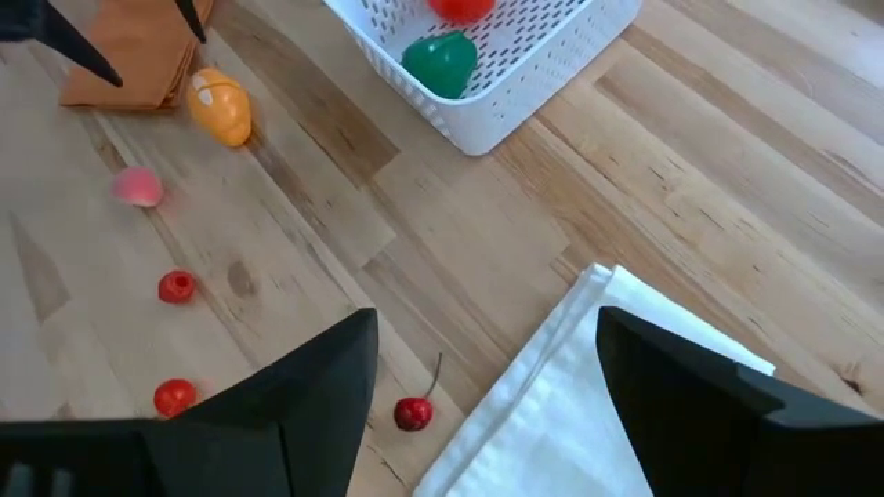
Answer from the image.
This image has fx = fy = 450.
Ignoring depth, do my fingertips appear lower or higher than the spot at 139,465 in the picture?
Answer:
The fingertips are higher in the picture.
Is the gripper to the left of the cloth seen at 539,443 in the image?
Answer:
Yes.
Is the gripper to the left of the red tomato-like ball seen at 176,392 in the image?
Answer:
No.
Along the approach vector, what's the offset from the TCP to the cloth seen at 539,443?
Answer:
10.6 centimetres from the fingertips.
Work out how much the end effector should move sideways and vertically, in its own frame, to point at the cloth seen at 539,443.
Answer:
Move 4.0 centimetres to the right and 13.9 centimetres down.
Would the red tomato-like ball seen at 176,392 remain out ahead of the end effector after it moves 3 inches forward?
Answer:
Yes.
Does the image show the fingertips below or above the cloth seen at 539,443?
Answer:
The fingertips appear above the cloth seen at 539,443 in the image.
